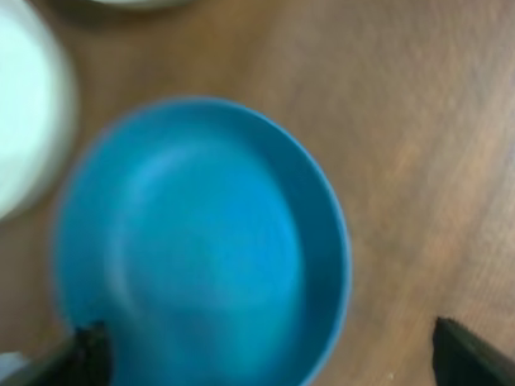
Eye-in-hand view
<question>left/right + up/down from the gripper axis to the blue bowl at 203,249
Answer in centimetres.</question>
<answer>Left: 4.3 centimetres; down: 8.9 centimetres</answer>
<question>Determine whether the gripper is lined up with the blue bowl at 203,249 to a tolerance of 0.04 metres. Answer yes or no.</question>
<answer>No</answer>
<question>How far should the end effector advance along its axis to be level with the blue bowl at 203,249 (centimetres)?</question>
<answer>17.8 centimetres</answer>
